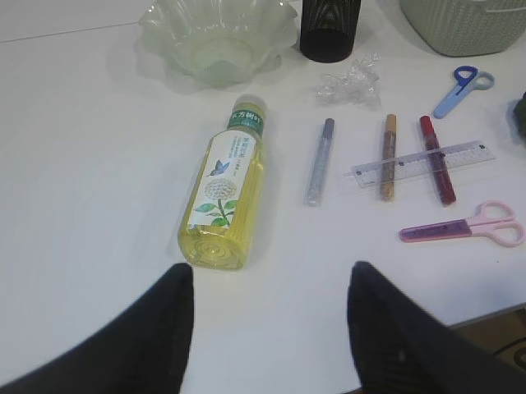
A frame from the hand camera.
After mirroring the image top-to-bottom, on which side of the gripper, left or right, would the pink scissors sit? right
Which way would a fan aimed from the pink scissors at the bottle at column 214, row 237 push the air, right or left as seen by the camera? left
